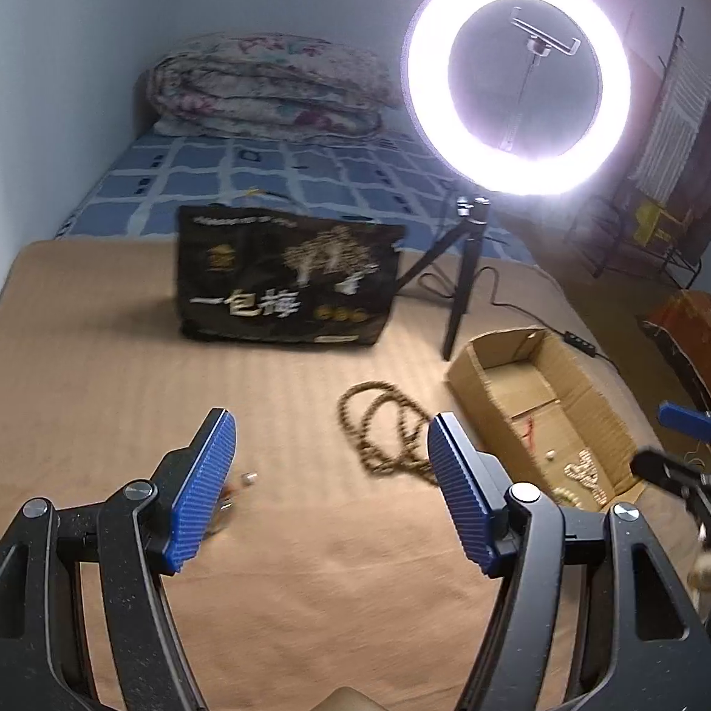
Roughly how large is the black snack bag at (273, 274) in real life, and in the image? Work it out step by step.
Real size ≈ 23.1 cm
Edge pixels: (178, 270), (395, 281)
Size in pixels = √((395 − 178)² + (281 − 270)²) = 217 px
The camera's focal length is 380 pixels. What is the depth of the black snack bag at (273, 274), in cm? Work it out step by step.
Distance = focal length × real size / size in pixels = 380 × 23.1 / 217 = 40.5 cm
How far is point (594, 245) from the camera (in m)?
1.829
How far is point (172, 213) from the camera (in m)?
0.614
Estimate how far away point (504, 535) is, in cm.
6.4
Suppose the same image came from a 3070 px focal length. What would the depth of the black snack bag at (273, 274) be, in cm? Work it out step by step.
Distance = focal length × real size / size in pixels = 3070 × 23.1 / 217 = 326.8 cm
